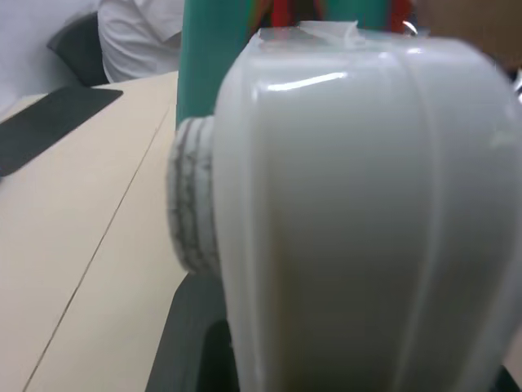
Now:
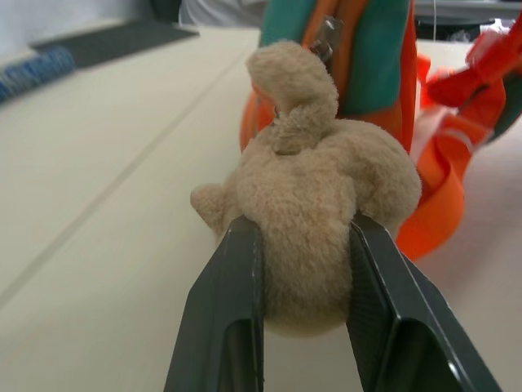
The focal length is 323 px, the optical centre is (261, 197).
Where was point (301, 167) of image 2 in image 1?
out of view
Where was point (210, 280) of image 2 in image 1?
on the gripper
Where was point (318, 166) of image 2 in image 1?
out of view
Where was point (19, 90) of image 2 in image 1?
out of view
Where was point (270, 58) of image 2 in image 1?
moved
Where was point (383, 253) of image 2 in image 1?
on the gripper
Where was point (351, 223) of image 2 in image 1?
out of view
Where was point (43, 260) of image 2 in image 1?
out of view
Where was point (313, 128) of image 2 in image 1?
out of view
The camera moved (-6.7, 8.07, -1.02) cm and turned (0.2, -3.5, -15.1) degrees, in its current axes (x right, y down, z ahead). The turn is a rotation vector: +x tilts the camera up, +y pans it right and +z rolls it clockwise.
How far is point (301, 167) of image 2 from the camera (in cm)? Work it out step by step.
Match in image 1: out of view, so can't triangulate
Depth ≈ 8.8 cm
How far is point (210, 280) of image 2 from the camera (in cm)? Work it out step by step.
Match in image 1: it moves with the camera, so can't triangulate
Depth ≈ 6.5 cm
